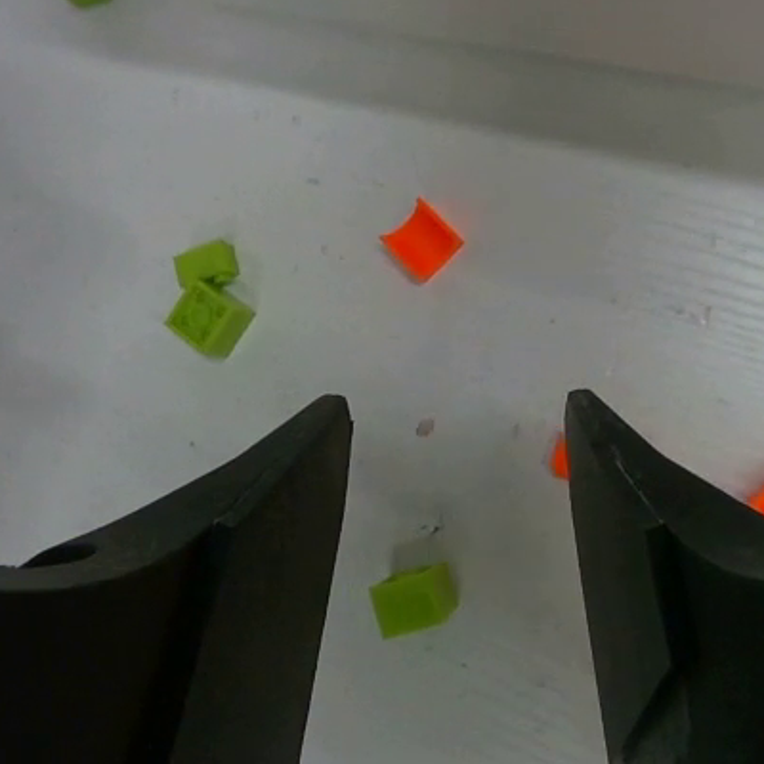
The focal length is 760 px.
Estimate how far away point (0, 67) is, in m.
0.251
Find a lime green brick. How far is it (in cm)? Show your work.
Position in the image: (417, 600)
Opposite edges: (375, 610), (455, 590)
Size in the image = √((455 - 375)² + (610 - 590)²) = 82 px
Actual size ≈ 2.1 cm
Distance from the camera = focal length × actual size / size in the image = 760 × 2.1 / 82 = 19.5 cm
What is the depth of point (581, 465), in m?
0.122
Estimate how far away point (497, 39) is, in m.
0.201
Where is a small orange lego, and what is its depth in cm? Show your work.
Position in the image: (426, 239)
Opposite edges: (399, 263), (442, 220)
Size in the image = √((442 - 399)² + (263 - 220)²) = 61 px
Actual size ≈ 1.7 cm
Distance from the camera = focal length × actual size / size in the image = 760 × 1.7 / 61 = 21.2 cm
